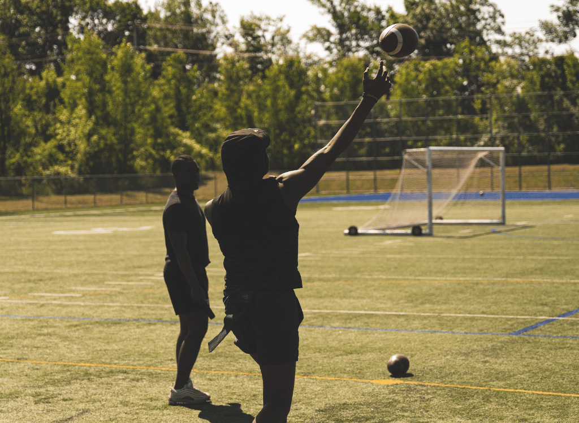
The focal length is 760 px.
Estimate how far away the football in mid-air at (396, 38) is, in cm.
448.0
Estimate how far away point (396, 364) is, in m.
6.582
